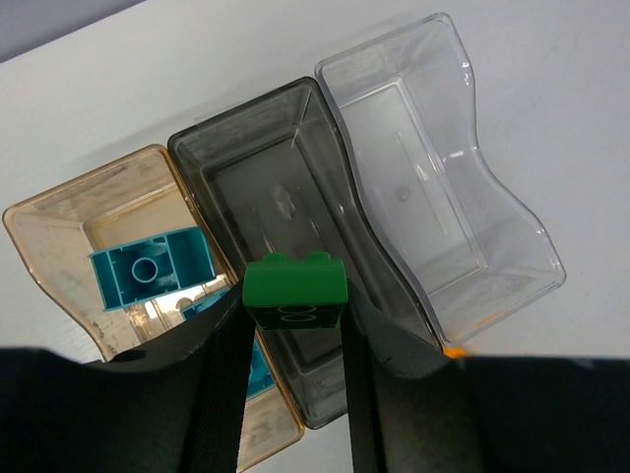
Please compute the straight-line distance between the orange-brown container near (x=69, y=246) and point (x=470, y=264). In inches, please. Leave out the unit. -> 9.9
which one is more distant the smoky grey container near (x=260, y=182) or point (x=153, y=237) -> smoky grey container near (x=260, y=182)
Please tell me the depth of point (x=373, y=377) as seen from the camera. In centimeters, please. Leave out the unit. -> 6.6
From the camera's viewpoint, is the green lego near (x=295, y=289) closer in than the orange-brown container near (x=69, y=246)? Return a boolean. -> true
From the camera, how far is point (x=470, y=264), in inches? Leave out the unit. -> 10.6
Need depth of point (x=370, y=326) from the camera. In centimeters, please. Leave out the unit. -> 9.5
